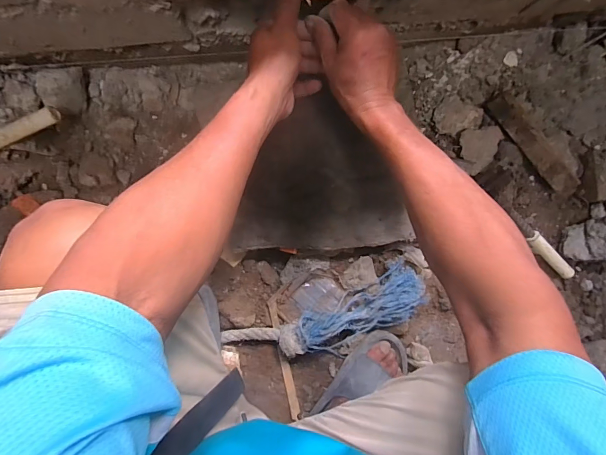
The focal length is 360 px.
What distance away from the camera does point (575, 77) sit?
24.77 inches

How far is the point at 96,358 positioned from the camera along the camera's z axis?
0.634ft

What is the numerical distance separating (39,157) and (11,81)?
0.122 meters

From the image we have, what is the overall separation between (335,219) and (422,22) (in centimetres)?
35.6

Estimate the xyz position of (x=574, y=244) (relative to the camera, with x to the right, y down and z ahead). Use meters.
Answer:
(0.544, 0.033, 0.688)

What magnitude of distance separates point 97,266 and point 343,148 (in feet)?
1.595

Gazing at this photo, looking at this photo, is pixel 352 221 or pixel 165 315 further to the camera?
pixel 352 221

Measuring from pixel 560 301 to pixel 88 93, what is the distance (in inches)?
28.04

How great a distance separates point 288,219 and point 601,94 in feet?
2.044

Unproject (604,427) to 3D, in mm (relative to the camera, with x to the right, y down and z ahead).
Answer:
(189, 125, 215)

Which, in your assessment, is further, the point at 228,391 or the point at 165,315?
the point at 228,391

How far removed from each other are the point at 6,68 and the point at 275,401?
727 mm

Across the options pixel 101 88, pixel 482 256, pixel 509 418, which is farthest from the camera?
pixel 101 88

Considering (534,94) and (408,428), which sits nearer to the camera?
(408,428)

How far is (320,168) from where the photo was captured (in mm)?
650

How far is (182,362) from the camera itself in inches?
14.48

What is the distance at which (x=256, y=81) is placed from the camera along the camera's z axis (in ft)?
1.203

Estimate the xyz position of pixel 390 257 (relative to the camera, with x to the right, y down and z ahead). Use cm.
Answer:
(17.6, 5.9, 70.4)

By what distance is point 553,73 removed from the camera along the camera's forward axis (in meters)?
0.636

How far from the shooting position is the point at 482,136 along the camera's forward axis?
2.205 ft

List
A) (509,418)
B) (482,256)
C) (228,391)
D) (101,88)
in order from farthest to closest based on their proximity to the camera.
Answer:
1. (101,88)
2. (228,391)
3. (482,256)
4. (509,418)

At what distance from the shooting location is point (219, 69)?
0.658 metres

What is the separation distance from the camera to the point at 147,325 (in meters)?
0.239
